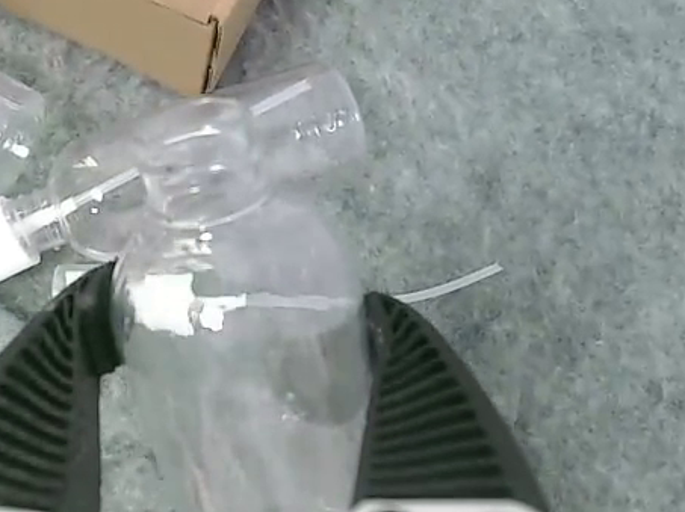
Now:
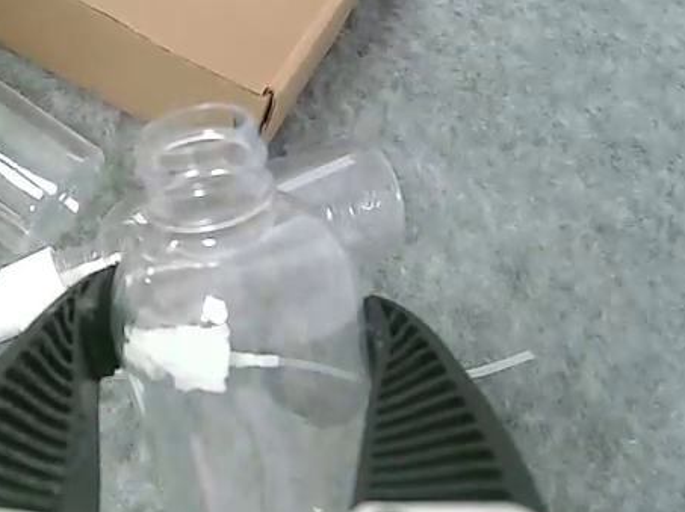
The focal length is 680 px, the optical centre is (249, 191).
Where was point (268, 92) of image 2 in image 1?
[213, 20]
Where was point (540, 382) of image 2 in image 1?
[509, 291]
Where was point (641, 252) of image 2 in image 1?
[619, 151]
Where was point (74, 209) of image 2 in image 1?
[23, 154]
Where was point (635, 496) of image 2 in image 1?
[599, 393]
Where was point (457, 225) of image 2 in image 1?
[428, 136]
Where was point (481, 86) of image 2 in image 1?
out of view
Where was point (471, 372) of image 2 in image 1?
[439, 287]
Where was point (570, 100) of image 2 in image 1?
out of view
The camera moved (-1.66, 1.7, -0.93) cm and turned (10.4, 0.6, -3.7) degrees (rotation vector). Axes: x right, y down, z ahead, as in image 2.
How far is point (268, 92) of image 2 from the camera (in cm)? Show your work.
Same point in image 1: (213, 20)
Lens distortion: small
Without the rotation = (213, 20) rotated by (-10.4, -0.6, 3.7) degrees = (214, 145)
Disparity in x = 214 - 268 = -54 px
Pixels from centre = 214 - 249 = -35 px
Depth = (focal length × move right - pixels from centre × move ahead) / disparity = (680 × (-1.66) - (-35) × (-0.93)) / (-54) = (-1128.8 - 32.55) / (-54) = -1161.35 / (-54) = 21.5 cm
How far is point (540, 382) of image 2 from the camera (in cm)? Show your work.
Same point in image 1: (509, 291)
Lens distortion: small
Without the rotation = (509, 291) rotated by (-10.4, -0.6, 3.7) degrees = (502, 439)
Disparity in y = 439 - 382 = 57 px
Pixels from centre = 439 - 191 = 248 px
Depth = (focal length × move down - pixels from centre × move ahead) / disparity = (680 × 1.7 - 248 × (-0.93)) / 57 = (1156 - (-230.64)) / 57 = 1386.64 / 57 = 24.3 cm
